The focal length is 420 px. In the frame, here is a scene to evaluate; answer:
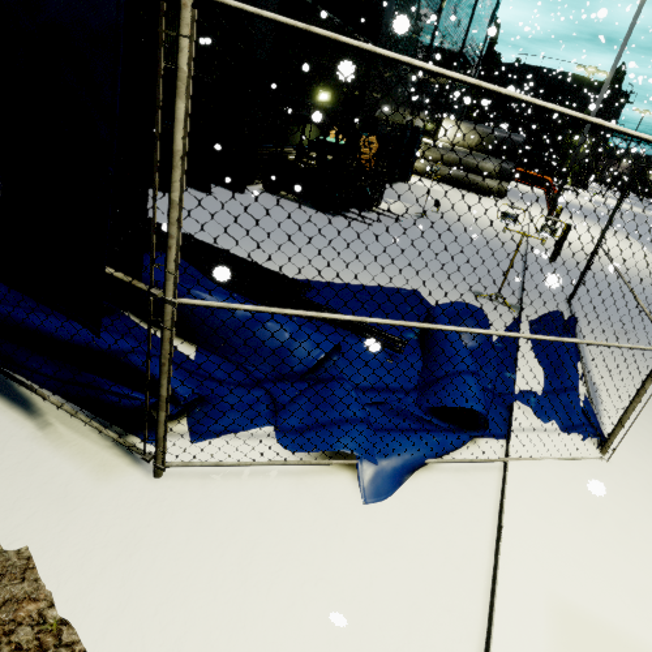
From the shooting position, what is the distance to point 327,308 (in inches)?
239

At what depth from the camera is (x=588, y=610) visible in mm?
2881

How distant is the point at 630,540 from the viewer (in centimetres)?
348

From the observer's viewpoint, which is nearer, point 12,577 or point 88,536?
point 12,577

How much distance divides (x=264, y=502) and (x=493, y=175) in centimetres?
2369

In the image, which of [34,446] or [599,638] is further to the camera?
[34,446]

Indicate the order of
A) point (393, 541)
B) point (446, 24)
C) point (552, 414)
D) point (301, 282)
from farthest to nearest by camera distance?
point (446, 24) → point (301, 282) → point (552, 414) → point (393, 541)

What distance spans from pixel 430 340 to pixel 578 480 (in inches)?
88.2

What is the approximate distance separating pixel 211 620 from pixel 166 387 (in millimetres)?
1401

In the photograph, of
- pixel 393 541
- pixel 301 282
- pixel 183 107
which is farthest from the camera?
pixel 301 282

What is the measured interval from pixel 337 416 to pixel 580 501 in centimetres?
236

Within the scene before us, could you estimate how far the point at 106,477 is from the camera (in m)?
3.29

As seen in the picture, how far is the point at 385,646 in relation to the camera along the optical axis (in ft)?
8.68

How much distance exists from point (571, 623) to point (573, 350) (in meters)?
4.21

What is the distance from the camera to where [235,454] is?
3.69m

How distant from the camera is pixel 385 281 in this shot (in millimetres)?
7932

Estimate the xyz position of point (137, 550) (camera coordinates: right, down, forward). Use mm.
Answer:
(-1185, 1425, 2892)

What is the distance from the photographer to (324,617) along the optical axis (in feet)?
8.94

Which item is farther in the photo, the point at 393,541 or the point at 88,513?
the point at 393,541

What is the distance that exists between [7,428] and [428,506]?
3407 mm

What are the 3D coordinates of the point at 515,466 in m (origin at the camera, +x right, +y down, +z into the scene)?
(1.84, 1.34, 3.97)

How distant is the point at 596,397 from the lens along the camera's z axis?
5.21 meters
